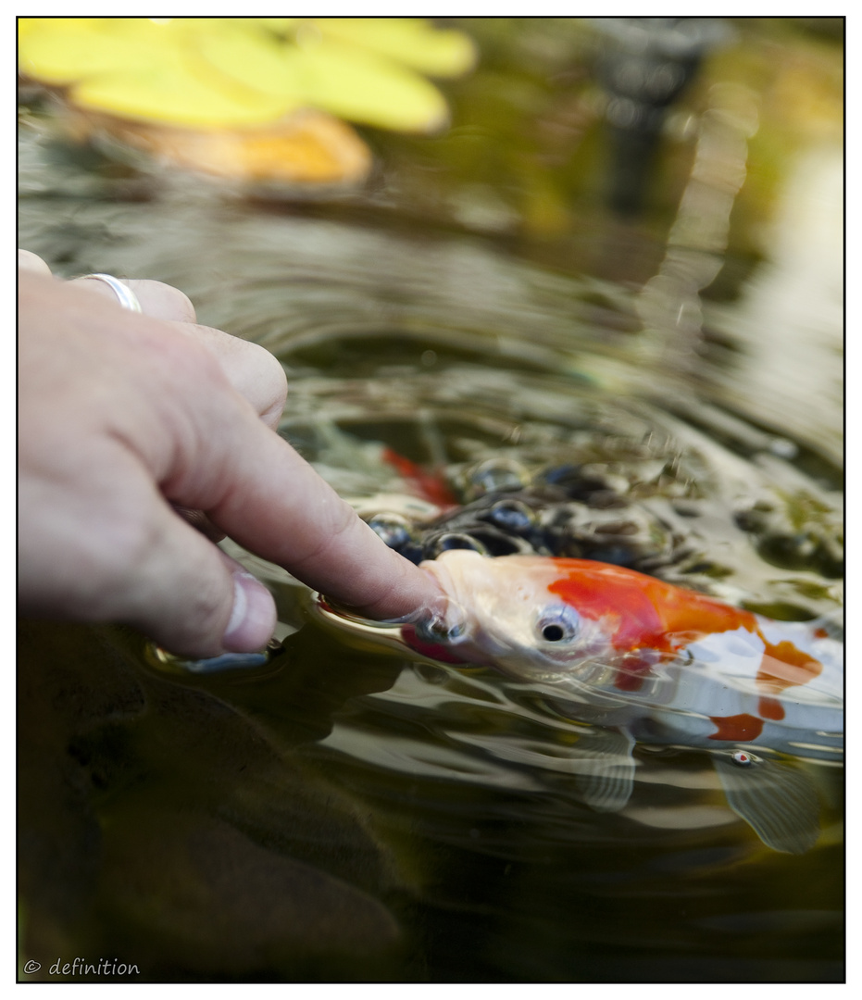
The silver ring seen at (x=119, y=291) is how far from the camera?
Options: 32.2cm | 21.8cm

32.2cm

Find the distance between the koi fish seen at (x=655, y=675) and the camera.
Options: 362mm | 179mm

362mm

